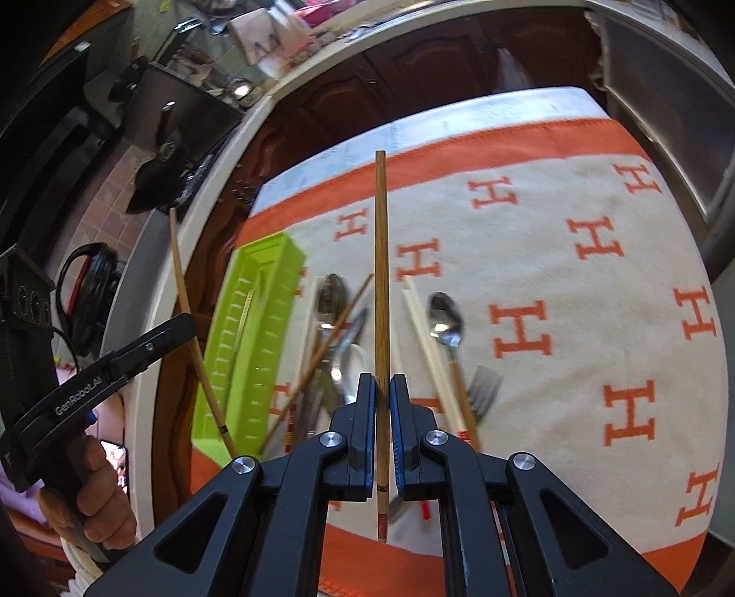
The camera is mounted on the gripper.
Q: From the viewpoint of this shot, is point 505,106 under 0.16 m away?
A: nope
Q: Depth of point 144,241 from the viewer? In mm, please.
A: roughly 430 mm
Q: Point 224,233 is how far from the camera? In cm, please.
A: roughly 59.1 cm
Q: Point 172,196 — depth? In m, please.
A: roughly 0.647 m
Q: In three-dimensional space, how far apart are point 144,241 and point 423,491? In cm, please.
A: roughly 66.8 cm
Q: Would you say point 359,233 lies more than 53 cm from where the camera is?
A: nope
